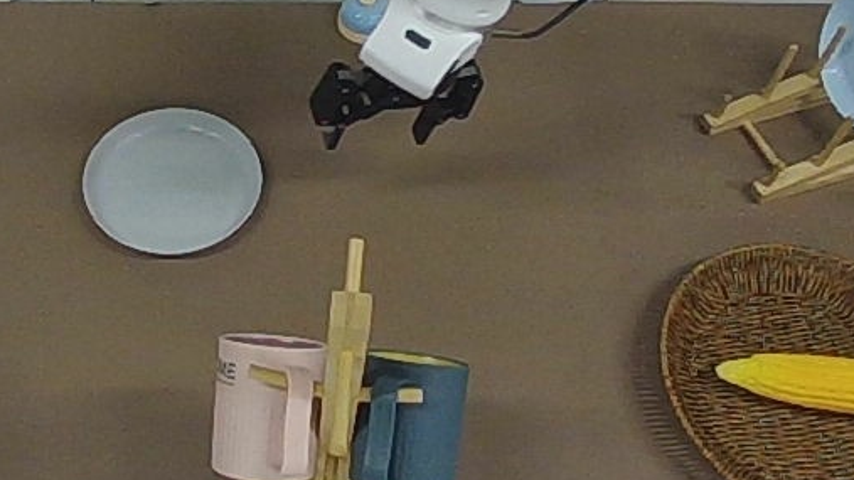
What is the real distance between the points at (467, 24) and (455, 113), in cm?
18.3
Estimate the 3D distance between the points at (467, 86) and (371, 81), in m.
0.096
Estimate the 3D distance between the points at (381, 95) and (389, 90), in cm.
0.9
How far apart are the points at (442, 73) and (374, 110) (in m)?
0.133
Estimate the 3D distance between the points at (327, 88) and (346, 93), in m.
0.022
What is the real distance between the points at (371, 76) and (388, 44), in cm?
10.8
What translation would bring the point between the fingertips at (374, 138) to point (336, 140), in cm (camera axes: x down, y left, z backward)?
0.3, 3.9, 3.4
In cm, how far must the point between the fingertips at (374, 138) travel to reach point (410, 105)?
6.9
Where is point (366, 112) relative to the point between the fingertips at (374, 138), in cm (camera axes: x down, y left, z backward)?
-2.0, 1.4, 7.4
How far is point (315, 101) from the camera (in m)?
0.921
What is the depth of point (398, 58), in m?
0.781
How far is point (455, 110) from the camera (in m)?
0.957
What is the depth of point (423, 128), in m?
0.982
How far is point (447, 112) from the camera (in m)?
0.959
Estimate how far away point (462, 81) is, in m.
0.925
